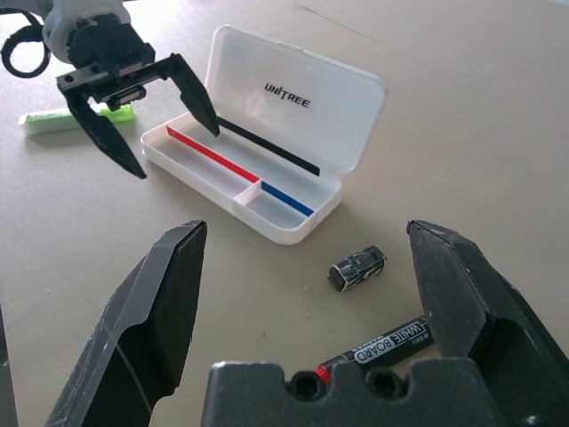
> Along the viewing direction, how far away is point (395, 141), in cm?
38.4 centimeters.
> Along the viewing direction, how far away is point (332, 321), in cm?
23.4 centimeters.
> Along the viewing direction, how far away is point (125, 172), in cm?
33.3 centimeters.
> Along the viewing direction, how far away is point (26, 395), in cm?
19.2 centimeters.
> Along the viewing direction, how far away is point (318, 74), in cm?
30.9 centimeters.
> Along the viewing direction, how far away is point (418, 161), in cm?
36.0 centimeters.
